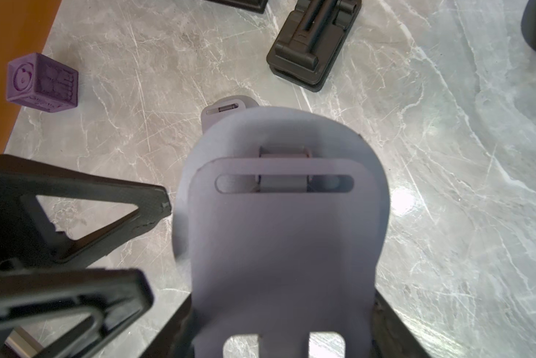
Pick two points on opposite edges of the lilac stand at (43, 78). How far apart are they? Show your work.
Physical size ~ 7.5 cm
Edge pixels: (36, 109), (49, 58)
Apparent size = sqrt((49 - 36)**2 + (109 - 58)**2) = 53 px
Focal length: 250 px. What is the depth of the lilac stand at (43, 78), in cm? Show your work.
Distance = focal length * physical size / apparent size = 250 * 7.5 / 53 = 35.4 cm
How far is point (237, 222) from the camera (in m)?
0.08
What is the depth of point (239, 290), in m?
0.08
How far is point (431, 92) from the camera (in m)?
0.26
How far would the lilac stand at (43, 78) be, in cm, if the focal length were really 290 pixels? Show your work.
Distance = focal length * physical size / apparent size = 290 * 7.5 / 53 = 41.0 cm
